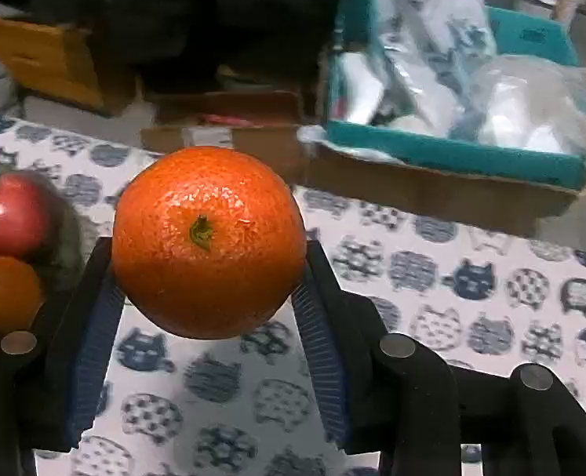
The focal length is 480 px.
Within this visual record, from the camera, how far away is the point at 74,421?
6.7 cm

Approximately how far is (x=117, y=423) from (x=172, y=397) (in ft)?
0.140

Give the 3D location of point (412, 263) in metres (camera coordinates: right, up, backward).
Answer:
(0.098, -0.023, -0.390)

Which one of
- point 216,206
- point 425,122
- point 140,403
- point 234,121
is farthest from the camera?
point 234,121

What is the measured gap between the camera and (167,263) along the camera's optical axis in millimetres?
93

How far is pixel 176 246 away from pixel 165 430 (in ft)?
0.849

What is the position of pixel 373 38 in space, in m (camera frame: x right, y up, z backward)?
(0.101, 0.229, -0.535)

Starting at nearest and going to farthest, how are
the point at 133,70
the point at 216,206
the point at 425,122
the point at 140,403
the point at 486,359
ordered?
the point at 216,206 → the point at 140,403 → the point at 486,359 → the point at 425,122 → the point at 133,70

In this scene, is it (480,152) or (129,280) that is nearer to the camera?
(129,280)

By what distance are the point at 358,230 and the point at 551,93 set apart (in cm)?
30.8

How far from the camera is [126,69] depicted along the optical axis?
35.52 inches

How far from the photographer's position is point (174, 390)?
0.322 metres

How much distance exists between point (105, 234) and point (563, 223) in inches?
35.00

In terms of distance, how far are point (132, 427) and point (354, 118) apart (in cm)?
41.0

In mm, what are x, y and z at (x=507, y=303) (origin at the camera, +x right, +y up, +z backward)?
(183, -63, -382)

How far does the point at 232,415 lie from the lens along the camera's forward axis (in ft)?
1.071

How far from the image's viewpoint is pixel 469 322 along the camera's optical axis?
0.379 m

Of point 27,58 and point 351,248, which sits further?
point 27,58

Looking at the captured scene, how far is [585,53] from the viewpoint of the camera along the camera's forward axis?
1.219 meters

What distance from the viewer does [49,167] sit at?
0.422 meters

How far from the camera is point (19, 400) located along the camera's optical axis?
0.212 feet

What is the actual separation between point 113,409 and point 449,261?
0.919ft

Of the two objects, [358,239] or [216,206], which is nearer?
[216,206]
